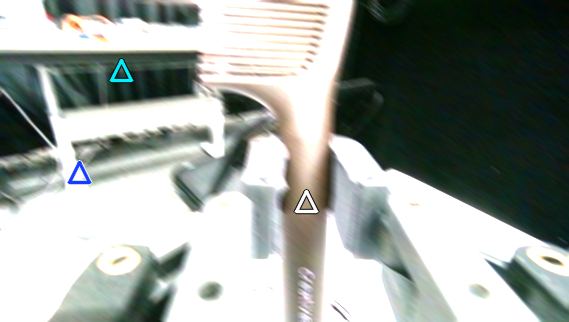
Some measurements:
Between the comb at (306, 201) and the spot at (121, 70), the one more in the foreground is the comb at (306, 201).
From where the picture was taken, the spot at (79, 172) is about 147 cm away.
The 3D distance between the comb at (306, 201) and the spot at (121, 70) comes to 186 cm.
